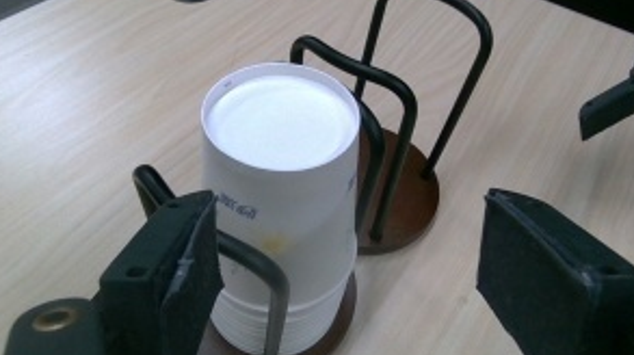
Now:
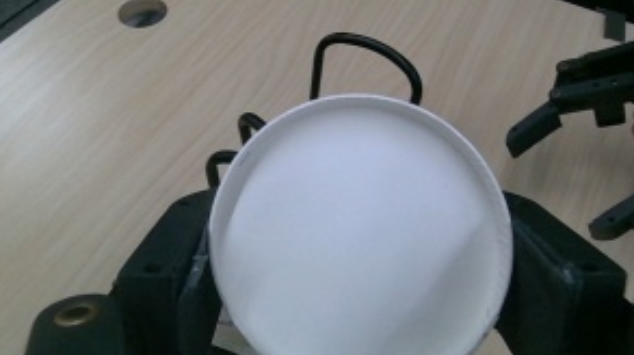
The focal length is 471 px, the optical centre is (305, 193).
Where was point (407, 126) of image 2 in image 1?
moved
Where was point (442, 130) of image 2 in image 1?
moved
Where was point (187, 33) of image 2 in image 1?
[233, 13]
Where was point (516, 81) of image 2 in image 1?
[569, 93]
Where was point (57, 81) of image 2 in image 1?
[96, 39]
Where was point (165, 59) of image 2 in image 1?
[208, 32]
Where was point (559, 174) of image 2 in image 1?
[617, 185]
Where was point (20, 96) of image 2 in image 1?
[56, 48]
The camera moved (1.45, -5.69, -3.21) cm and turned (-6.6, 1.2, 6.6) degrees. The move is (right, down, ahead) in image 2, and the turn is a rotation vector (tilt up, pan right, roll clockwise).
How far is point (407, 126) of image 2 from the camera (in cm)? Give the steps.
In image 1: it moved, so can't triangulate
Depth by eye ≈ 8.5 cm
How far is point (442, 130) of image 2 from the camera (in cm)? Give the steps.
In image 1: it moved, so can't triangulate
Depth by eye ≈ 8.4 cm
